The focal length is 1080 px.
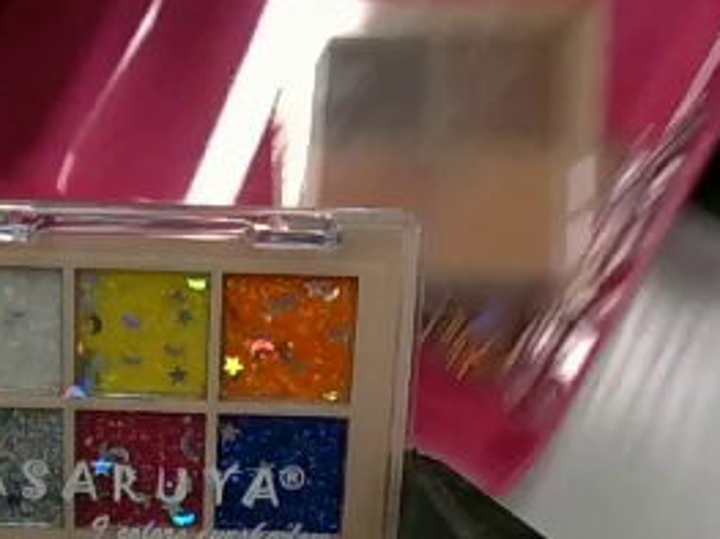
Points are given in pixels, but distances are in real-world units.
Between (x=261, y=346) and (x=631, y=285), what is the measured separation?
112mm

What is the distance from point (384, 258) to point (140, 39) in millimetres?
148

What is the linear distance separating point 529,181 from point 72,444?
135mm

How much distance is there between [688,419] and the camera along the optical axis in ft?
0.960

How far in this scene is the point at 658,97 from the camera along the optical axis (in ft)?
0.855

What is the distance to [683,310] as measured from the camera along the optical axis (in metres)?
0.297

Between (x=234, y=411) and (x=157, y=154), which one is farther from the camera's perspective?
(x=157, y=154)

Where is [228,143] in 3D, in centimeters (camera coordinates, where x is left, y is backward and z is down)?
(3.2, -26.1, -3.0)

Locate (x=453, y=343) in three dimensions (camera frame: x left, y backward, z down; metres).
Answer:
(-0.020, -0.249, 0.017)

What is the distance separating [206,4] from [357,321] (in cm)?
14.9

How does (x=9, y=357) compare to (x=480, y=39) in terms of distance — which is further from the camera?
(x=480, y=39)

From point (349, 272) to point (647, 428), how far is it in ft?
0.585

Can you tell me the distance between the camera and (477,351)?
0.816ft

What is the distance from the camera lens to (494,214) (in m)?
0.241

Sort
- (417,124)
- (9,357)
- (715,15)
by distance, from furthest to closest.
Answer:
(715,15) → (417,124) → (9,357)

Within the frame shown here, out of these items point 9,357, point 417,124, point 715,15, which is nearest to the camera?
point 9,357

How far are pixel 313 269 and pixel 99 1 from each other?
0.507 feet

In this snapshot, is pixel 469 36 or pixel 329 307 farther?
pixel 469 36

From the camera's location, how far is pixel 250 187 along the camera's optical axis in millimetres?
260

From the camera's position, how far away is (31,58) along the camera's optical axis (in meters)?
0.261

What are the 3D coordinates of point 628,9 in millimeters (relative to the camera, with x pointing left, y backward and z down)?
(-60, -262, -59)

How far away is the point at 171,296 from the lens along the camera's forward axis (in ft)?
0.443

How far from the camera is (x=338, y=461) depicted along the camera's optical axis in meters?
0.142
